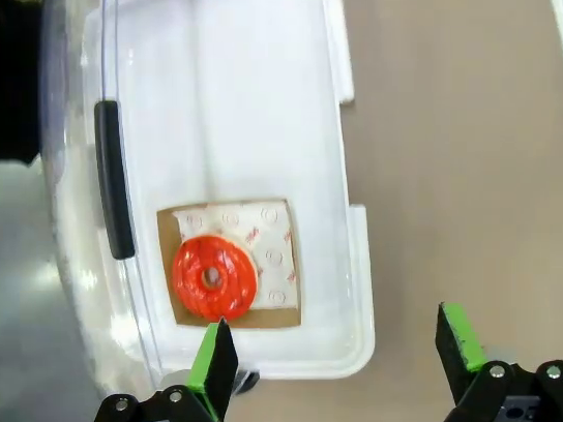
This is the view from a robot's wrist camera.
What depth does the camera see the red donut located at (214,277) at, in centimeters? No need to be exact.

37

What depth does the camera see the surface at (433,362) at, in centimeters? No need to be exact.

38

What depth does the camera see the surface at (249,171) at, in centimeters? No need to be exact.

38

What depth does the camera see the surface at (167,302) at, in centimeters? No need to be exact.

42

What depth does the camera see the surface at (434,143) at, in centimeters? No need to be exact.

35

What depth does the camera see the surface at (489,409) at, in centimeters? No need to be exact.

7

